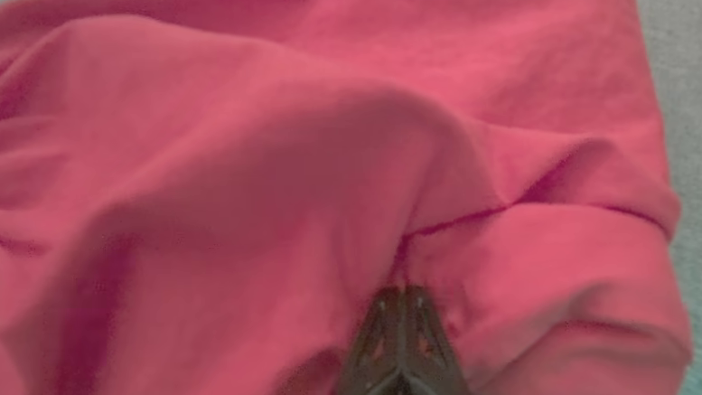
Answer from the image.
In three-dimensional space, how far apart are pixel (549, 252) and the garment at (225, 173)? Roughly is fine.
6 cm.
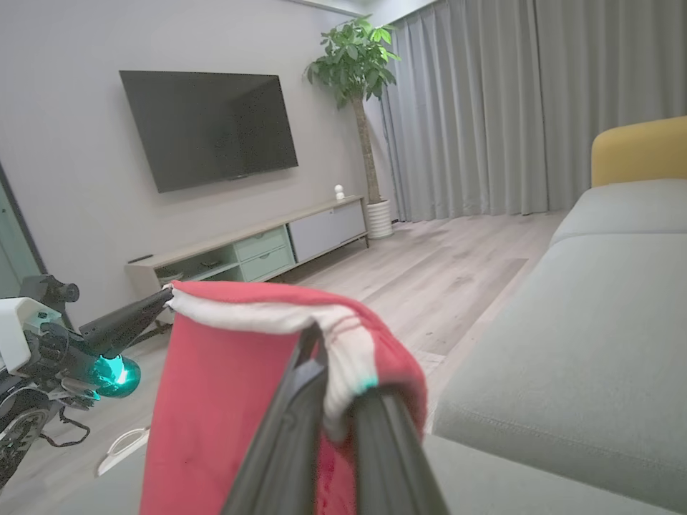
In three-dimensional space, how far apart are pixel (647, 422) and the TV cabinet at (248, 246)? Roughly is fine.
223 cm.
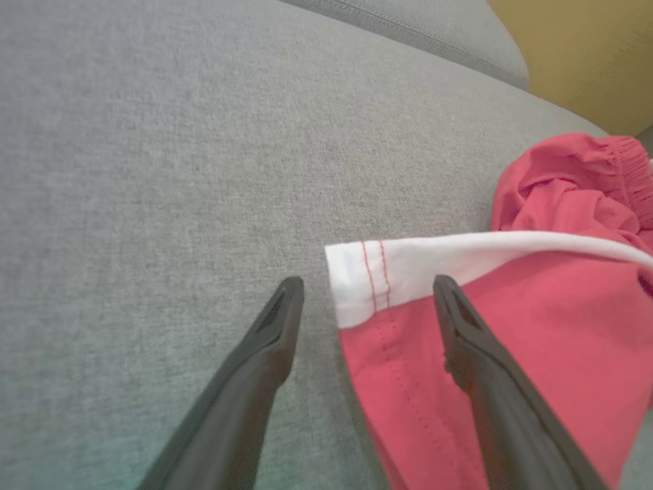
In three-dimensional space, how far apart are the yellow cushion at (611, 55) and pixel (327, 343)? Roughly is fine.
73 cm.
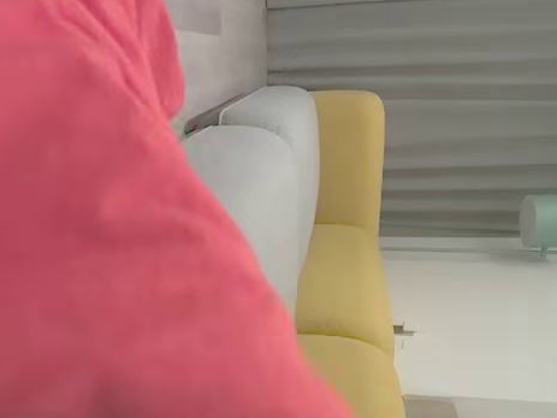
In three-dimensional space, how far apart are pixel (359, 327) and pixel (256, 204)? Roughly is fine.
96 cm.
